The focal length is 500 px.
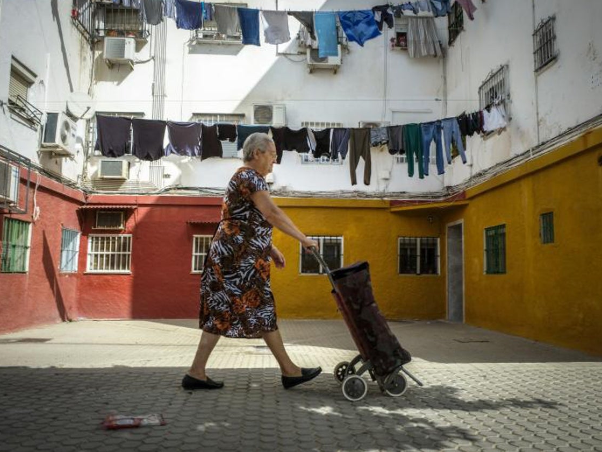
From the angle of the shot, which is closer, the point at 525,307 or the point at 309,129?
the point at 525,307

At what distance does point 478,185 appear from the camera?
1123 centimetres

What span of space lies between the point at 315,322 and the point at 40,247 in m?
6.32

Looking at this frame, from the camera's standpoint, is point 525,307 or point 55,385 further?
point 525,307

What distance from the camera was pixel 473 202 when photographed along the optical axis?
1164cm

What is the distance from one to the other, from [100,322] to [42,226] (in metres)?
2.69

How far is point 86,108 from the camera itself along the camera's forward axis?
39.9ft

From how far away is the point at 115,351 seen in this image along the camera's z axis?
22.9 ft

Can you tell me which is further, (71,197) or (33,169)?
(71,197)

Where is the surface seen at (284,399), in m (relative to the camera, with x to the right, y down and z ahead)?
(-0.12, 1.20, 3.48)

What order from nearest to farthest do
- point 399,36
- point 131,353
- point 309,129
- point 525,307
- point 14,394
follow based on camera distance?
point 14,394, point 131,353, point 525,307, point 309,129, point 399,36

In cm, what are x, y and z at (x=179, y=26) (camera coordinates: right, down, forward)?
(-265, -434, 1095)

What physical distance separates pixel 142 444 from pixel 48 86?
10432 mm

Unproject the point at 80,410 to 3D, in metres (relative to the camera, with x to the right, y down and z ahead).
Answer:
(-1.36, 1.14, 3.11)

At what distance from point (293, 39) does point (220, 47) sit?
1991mm

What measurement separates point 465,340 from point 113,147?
8.25 metres

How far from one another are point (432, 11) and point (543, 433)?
9.93 m

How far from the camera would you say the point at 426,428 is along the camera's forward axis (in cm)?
290

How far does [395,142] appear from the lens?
1138 cm

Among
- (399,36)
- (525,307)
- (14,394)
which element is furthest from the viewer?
(399,36)

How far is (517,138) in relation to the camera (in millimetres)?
9635

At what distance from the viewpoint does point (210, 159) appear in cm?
1313

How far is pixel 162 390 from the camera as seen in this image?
3669 millimetres
